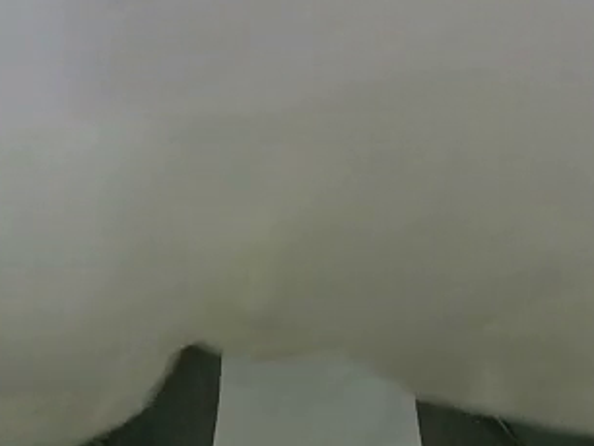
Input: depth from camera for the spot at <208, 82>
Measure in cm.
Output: Approximately 16.1 cm
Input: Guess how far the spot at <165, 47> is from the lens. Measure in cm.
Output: Approximately 15.8 cm
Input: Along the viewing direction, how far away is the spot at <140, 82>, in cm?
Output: Approximately 16.0 cm
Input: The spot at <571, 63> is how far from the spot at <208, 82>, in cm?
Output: Approximately 7.9 cm
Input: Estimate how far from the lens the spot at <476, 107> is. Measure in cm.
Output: Approximately 16.6 cm
